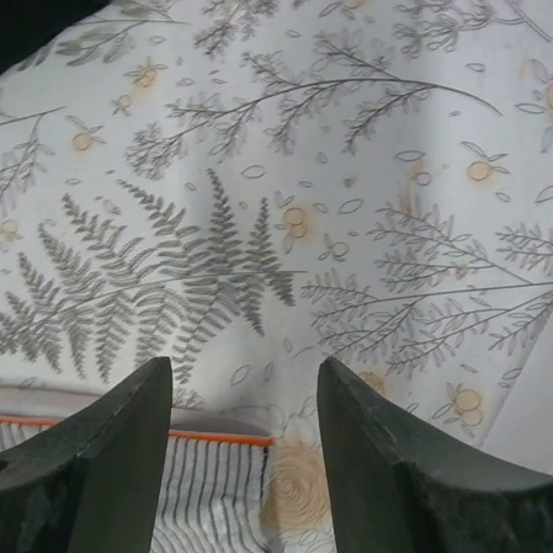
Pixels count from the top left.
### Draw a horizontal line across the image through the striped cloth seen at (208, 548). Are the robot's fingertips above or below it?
above

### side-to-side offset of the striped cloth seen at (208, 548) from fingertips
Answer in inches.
0.6 in to the left

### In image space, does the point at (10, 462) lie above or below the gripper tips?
below

